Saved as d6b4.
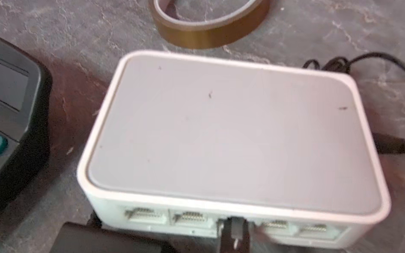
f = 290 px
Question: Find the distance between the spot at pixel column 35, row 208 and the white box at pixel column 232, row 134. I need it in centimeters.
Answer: Approx. 12.8 cm

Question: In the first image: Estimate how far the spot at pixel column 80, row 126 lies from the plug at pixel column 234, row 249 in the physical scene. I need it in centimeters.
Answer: Approx. 14.5 cm

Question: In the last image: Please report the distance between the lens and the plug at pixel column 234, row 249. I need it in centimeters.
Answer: Approx. 8.7 cm

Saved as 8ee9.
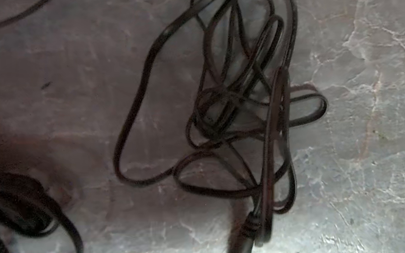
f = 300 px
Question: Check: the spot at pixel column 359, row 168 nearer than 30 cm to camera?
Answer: Yes

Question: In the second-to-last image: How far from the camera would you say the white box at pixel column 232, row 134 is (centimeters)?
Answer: Approx. 10.8 cm

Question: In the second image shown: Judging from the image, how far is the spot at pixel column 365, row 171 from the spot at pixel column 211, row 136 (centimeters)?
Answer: Approx. 7.6 cm

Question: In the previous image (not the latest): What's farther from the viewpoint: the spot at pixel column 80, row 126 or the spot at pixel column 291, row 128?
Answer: The spot at pixel column 80, row 126

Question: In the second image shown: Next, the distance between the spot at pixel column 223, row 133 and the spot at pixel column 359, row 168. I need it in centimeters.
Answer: Approx. 6.8 cm

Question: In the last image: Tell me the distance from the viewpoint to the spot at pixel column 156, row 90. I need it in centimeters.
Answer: Approx. 13.9 cm

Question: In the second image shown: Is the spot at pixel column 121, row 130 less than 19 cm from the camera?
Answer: Yes

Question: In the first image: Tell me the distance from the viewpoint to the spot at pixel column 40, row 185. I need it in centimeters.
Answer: Approx. 17.6 cm

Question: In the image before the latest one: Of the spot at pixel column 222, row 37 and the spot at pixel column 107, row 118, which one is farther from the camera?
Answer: The spot at pixel column 222, row 37

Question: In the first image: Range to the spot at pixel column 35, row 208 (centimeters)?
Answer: Approx. 16.7 cm

